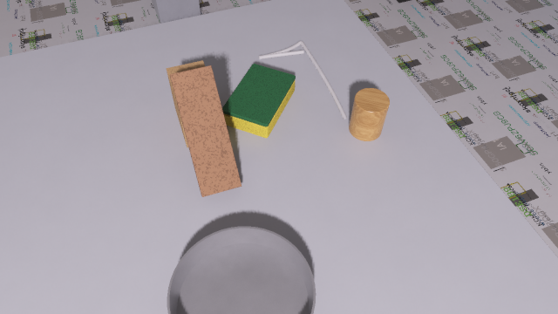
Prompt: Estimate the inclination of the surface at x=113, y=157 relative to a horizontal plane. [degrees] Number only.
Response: 0

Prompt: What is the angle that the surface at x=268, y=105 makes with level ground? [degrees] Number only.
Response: 0

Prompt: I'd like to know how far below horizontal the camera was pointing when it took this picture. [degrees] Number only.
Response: 52

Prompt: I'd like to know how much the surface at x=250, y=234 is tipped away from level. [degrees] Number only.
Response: 85

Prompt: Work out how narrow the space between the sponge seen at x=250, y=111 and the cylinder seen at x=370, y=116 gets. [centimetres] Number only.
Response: 9

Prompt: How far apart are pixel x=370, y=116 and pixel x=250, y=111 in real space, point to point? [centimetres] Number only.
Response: 16

